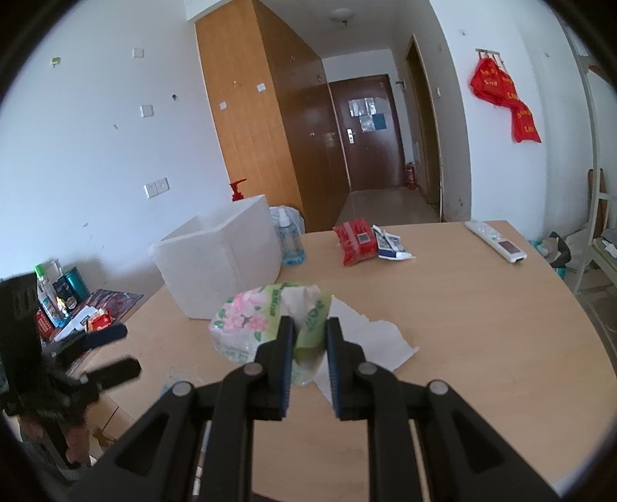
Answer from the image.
From the camera, how far is the foam box located at (219, 263)?
Options: 0.317 meters | 0.168 meters
0.317 meters
From the camera, how far is the tabletop located at (462, 309)?
Options: 0.523 meters | 0.278 meters
0.278 meters
From the camera, how far is the tissue pack located at (266, 313)?
Options: 0.048 meters | 0.131 meters | 0.079 meters
0.131 meters
From the camera, how far is the surface at (435, 80)?
Options: 2.469 meters | 1.296 meters
1.296 meters
From the camera, how far is the surface at (410, 414)?
Options: 0.034 meters | 0.020 meters | 0.060 meters
0.060 meters
From the camera, how far is the surface at (129, 233)?
Options: 1.496 meters | 0.436 meters | 0.992 meters | 0.658 meters
0.992 meters
